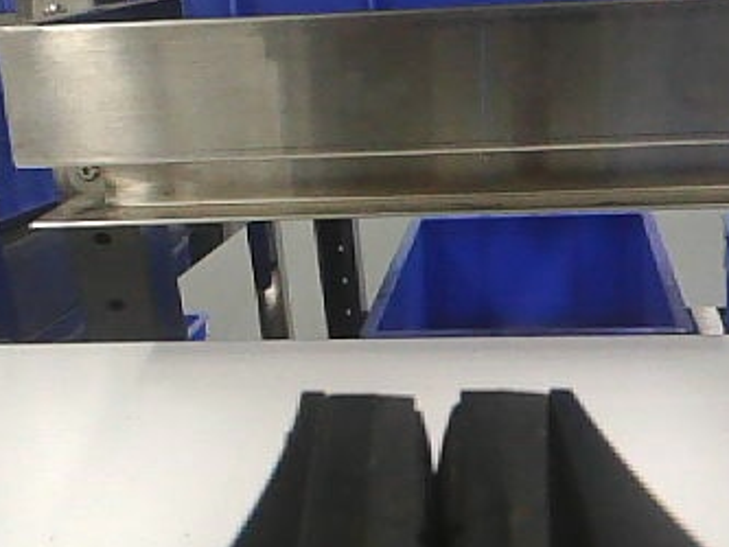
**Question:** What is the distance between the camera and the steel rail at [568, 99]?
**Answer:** I'd estimate 48.9 cm.

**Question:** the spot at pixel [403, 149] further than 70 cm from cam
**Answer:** No

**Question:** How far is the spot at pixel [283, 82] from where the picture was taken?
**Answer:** 51.1 cm, roughly.

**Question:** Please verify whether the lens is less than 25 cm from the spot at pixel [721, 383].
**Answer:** No

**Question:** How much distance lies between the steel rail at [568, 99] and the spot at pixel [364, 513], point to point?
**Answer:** About 42.0 cm apart.

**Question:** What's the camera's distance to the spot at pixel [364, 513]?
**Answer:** Close to 9.2 cm.

